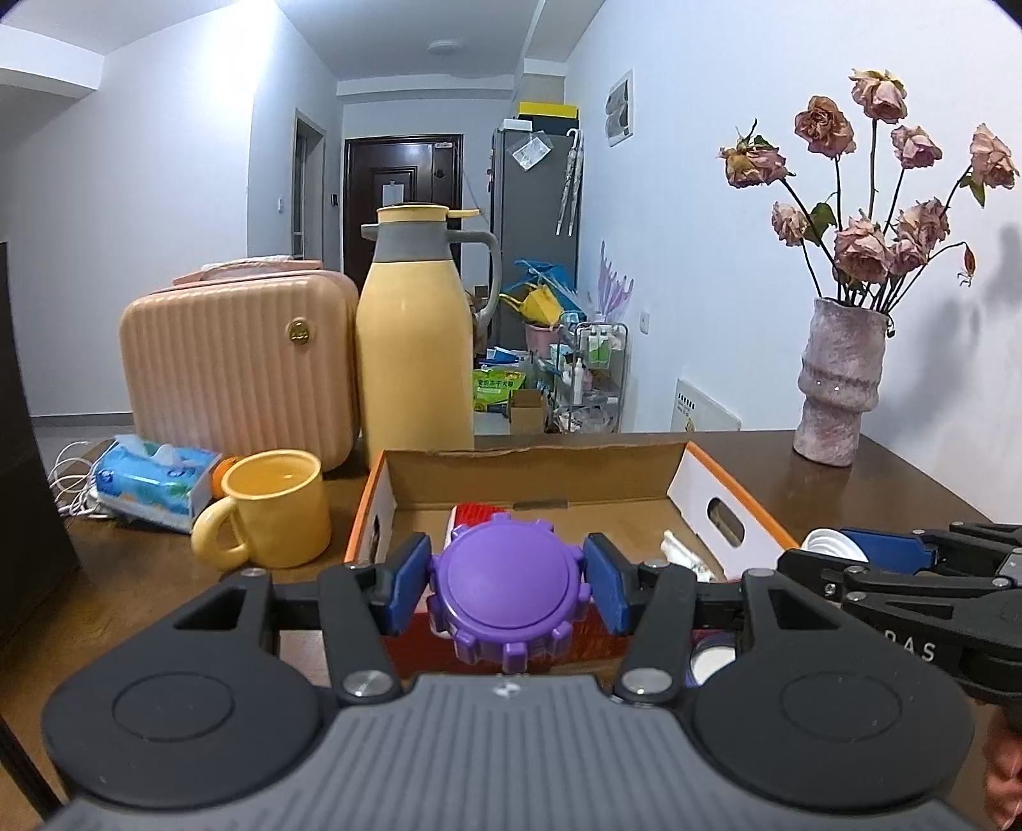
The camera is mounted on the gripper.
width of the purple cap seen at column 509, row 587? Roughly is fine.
about 4 centimetres

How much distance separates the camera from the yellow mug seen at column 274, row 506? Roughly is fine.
about 36 centimetres

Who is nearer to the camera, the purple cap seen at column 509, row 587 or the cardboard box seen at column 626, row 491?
the purple cap

